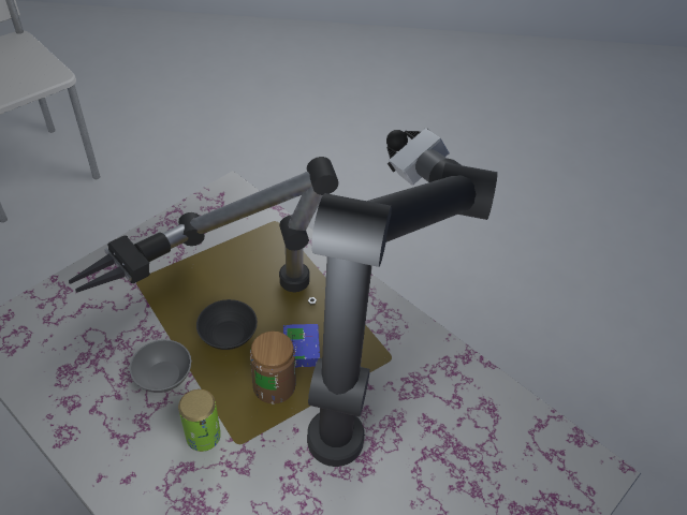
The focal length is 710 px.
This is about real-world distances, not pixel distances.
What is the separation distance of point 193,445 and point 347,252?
0.61 m

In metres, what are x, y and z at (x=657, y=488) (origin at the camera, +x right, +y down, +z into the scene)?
(0.900, 0.663, 2.022)

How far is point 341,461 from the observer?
4.301 ft

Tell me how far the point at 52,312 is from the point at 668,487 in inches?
68.07

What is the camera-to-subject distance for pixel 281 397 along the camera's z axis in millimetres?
1394

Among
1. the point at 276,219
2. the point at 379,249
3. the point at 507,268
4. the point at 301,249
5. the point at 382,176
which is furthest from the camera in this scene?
the point at 382,176

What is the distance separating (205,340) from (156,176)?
4.951 feet

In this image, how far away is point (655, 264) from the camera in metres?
2.62

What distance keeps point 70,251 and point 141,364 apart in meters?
1.25

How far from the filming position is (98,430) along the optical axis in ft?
4.44

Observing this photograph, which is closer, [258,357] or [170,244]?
[258,357]

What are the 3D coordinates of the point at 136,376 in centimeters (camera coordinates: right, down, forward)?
(-41.4, 23.8, 141.4)

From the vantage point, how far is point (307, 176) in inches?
55.34

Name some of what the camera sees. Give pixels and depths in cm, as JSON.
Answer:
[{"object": "bowl", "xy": [227, 324], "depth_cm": 153.2}, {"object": "can", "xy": [200, 420], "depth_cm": 124.8}, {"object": "jar", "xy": [273, 367], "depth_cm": 131.4}, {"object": "box", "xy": [304, 343], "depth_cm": 147.4}]

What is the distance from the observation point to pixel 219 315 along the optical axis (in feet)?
5.03

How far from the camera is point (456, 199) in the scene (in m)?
1.12

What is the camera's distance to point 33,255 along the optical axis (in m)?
2.51

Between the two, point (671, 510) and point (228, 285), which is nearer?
point (228, 285)
